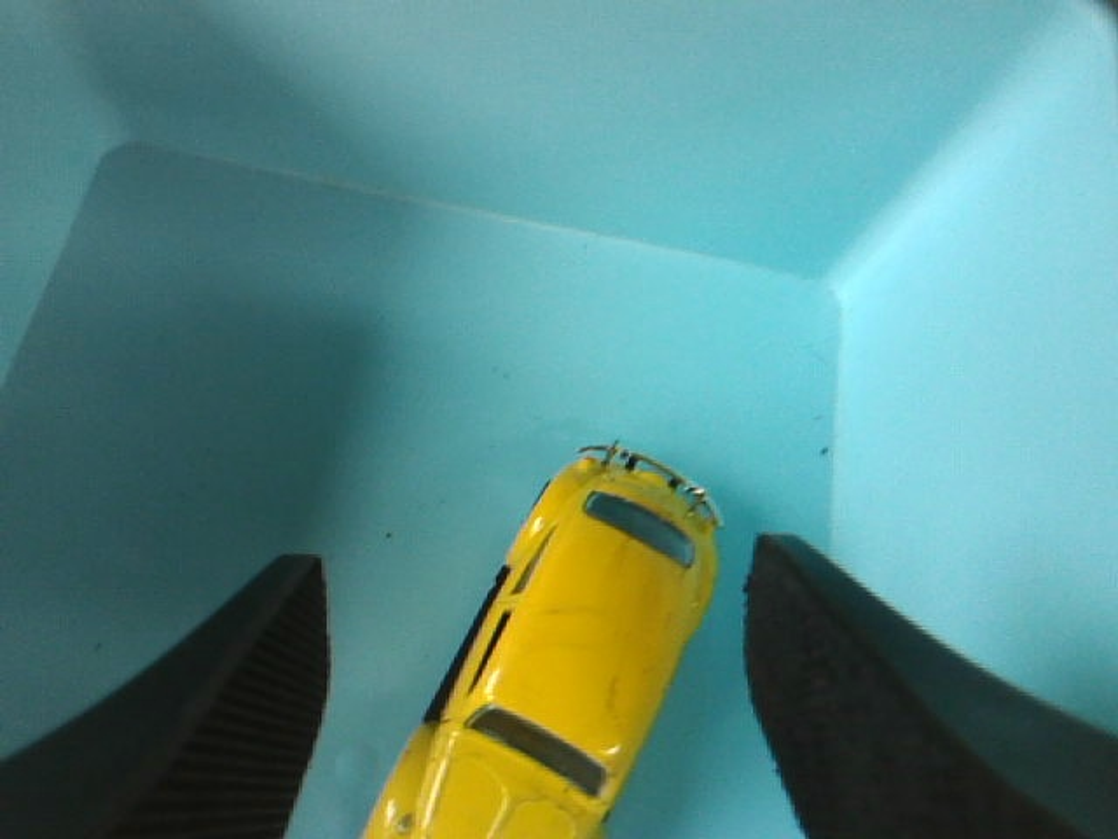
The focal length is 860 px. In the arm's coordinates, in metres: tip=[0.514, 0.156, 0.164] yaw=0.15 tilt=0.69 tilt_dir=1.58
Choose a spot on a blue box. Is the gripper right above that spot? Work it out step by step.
Blue box: at (404, 315)
Where the gripper would land: (504, 646)
Offset right in the picture ≈ -0.029 m
Offset up in the picture ≈ 0.087 m
Picture right, in the arm's axes = (cos(yaw), sin(yaw)) = (cos(0.15), sin(0.15)) = (0.989, 0.149)
Picture up, in the arm's axes = (-sin(yaw), cos(yaw)) = (-0.149, 0.989)
Move = offset right × picture right + offset up × picture up = -0.029 × (0.989, 0.149) + 0.087 × (-0.149, 0.989) = (-0.042, 0.082) m
New position = tip + move = (0.514, 0.156) + (-0.042, 0.082) = (0.472, 0.238) m
Distance to move = √((-0.042)² + 0.082²) = 0.092 m
Lined up (within 0.02 m)? 0.092 ≥ 0.02, so no
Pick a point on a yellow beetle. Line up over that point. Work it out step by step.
Yellow beetle: at (586, 649)
Where the gripper would land: (504, 646)
Offset right in the picture ≈ 0.017 m
Offset up in the picture ≈ -0.001 m
Picture right, in the arm's axes = (cos(yaw), sin(yaw)) = (cos(0.15), sin(0.15)) = (0.989, 0.149)
Picture up, in the arm's axes = (-sin(yaw), cos(yaw)) = (-0.149, 0.989)
Move = offset right × picture right + offset up × picture up = 0.017 × (0.989, 0.149) + (-0.001) × (-0.149, 0.989) = (0.017, 0.002) m
New position = tip + move = (0.514, 0.156) + (0.017, 0.002) = (0.531, 0.158) m
Distance to move = √(0.017² + 0.002²) = 0.017 m
Lined up before the move (within 0.02 m)? 0.017 < 0.02, so yes
